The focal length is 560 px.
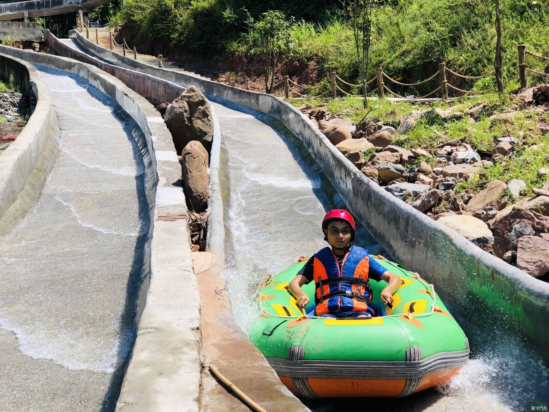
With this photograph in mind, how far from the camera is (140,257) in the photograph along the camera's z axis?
17.8 ft

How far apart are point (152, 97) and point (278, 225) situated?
34.7 feet

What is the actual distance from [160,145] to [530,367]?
6099 mm

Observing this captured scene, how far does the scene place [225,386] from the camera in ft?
9.73

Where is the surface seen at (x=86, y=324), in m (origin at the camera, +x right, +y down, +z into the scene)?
(-1.40, 0.88, 4.12)

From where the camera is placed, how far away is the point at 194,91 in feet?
31.7

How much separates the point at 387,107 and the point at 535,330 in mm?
9227

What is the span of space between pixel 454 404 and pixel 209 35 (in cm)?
2723

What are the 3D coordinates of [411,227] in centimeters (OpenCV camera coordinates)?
(144, 22, 583)

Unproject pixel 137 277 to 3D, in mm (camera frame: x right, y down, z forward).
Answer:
(-1221, 640, 4965)

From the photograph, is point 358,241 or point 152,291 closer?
point 152,291

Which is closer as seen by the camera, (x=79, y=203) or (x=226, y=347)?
(x=226, y=347)

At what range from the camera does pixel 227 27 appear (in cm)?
2786

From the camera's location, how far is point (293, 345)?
3760 mm

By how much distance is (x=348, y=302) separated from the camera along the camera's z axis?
424 cm

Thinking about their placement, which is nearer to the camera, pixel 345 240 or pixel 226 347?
pixel 226 347

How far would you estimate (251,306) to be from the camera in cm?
514

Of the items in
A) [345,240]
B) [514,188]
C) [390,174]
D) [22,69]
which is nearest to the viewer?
[345,240]

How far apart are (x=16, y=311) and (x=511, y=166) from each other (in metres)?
6.22

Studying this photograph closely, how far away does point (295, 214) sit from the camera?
799cm

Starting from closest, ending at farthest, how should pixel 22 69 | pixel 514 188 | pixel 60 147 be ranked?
pixel 514 188
pixel 60 147
pixel 22 69

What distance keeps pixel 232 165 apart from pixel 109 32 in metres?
31.1

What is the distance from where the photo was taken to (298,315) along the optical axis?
4383 mm
